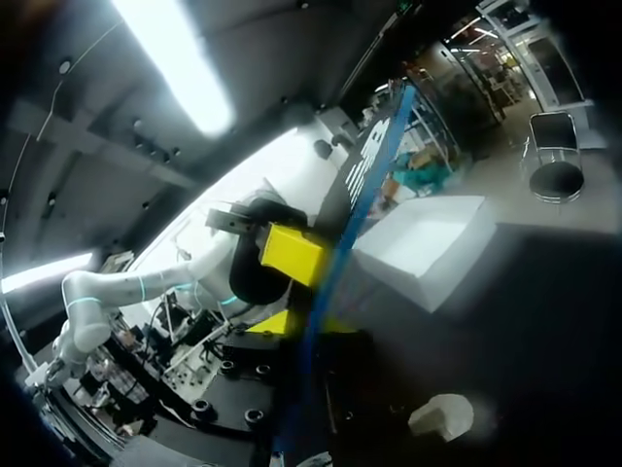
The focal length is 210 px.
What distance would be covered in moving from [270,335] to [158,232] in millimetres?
5242

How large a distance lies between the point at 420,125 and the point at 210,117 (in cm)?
305.1

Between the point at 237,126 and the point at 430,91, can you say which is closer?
the point at 430,91

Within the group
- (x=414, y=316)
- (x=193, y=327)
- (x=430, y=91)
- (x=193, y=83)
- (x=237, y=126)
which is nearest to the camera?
(x=414, y=316)

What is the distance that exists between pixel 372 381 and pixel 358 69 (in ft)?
15.730

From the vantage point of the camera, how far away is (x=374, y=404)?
0.241 metres

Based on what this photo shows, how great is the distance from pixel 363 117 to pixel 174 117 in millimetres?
4067

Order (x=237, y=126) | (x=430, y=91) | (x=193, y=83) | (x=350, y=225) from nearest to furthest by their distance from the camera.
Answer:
1. (x=350, y=225)
2. (x=193, y=83)
3. (x=430, y=91)
4. (x=237, y=126)

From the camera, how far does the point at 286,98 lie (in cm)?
373.4

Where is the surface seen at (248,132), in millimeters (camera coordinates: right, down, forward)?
(-1286, -2350, 4147)

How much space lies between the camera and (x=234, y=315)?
1.184 feet

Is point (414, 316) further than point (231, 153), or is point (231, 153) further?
point (231, 153)

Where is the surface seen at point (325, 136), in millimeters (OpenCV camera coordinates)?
(488, -2383, 4521)

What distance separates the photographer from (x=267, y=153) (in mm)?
4349

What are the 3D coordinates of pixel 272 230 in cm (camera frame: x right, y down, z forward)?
(-1.9, -0.4, 12.2)

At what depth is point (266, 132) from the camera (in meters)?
4.255

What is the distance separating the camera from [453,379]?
0.185 m

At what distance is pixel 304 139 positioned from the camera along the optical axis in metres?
4.448

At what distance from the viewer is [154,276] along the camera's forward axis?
496mm

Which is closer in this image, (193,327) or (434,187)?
(193,327)

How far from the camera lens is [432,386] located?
0.660ft

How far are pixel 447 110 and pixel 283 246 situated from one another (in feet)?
13.119

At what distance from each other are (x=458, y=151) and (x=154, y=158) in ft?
16.350
